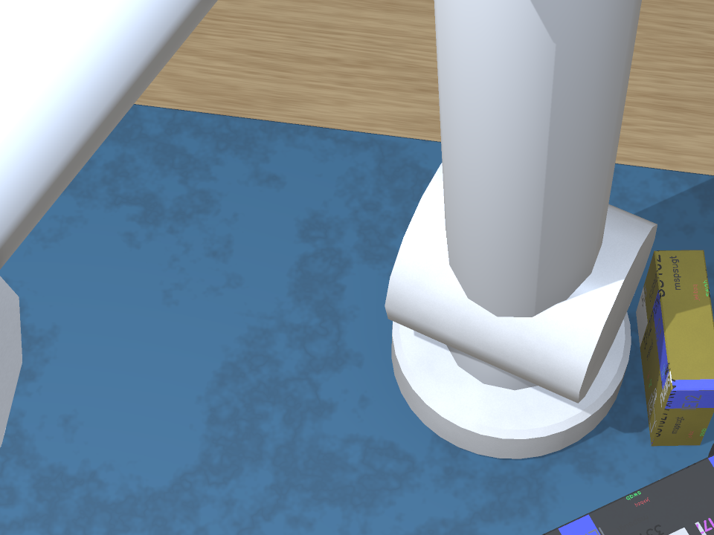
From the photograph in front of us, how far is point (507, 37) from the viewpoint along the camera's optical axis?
63.4 cm

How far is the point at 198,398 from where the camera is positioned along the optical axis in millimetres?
1017

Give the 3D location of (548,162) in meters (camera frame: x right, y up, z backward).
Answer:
(0.080, 0.044, -0.728)

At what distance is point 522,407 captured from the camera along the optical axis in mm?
976

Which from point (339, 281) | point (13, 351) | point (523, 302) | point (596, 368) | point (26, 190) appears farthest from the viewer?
point (339, 281)

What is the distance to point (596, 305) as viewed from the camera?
886 millimetres

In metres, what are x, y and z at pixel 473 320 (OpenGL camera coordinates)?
(0.061, -0.028, -0.911)

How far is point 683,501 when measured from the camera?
0.67m

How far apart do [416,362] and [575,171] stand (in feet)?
0.89

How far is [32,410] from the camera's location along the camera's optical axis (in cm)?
101.3

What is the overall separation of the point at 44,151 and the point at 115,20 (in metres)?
0.03

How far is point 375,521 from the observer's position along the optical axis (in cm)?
97.9

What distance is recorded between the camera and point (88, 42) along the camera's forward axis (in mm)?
361

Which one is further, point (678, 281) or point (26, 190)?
point (678, 281)

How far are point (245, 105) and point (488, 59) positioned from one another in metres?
1.55

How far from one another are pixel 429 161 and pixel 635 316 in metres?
0.16
